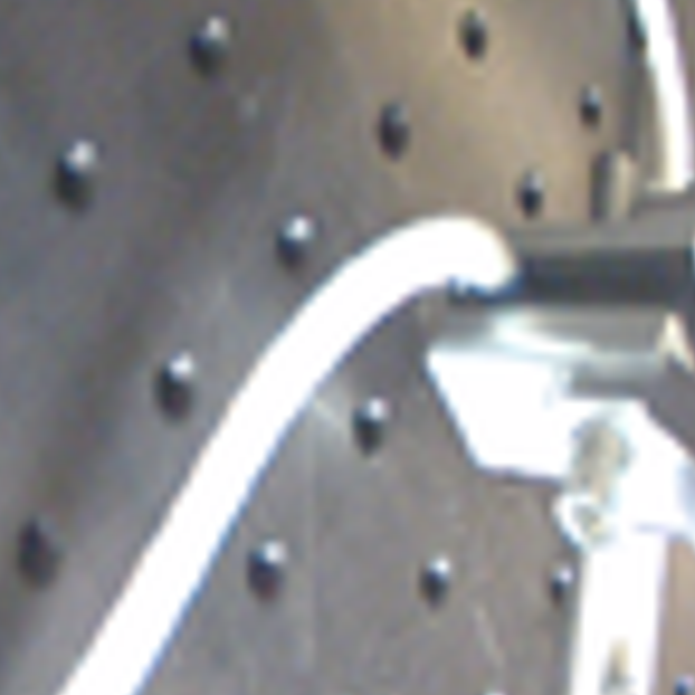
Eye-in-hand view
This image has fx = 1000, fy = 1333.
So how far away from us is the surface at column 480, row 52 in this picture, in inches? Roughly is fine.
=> 7 inches, roughly.
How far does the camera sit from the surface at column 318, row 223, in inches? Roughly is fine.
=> Looks like 6 inches.
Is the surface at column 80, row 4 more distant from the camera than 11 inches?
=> no
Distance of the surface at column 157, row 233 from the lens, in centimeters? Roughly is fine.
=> Its depth is about 13 centimeters.
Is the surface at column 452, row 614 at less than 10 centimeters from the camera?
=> no
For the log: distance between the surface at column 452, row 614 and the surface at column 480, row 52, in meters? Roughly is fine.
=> The distance is about 0.07 meters.
